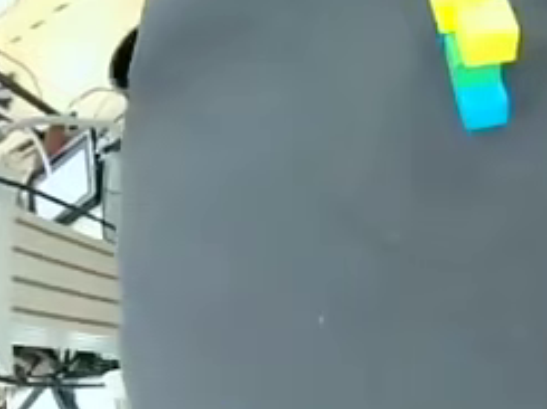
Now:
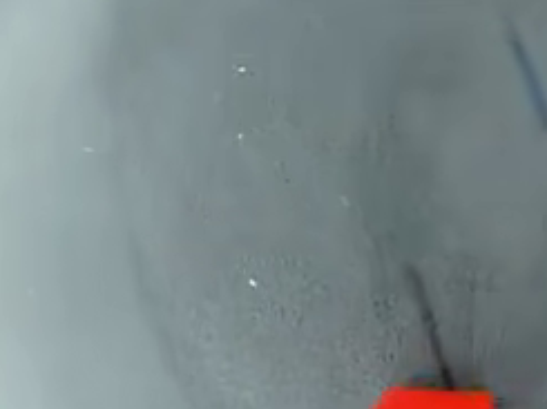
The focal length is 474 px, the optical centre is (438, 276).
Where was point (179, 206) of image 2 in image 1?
[474, 283]
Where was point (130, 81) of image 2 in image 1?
[433, 203]
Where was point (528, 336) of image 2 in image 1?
out of view
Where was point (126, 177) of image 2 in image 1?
[431, 260]
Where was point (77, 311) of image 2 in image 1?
[370, 333]
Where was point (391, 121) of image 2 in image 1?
out of view
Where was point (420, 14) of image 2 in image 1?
out of view
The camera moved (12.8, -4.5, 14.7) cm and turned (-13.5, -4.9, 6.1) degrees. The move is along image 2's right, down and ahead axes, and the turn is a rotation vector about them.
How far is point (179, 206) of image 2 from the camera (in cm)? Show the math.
In image 1: (474, 283)
Lens distortion: too large to triangulate
Depth ≈ 13.6 cm
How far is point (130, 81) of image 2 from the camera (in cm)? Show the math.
In image 1: (433, 203)
Lens distortion: too large to triangulate
Depth ≈ 13.7 cm
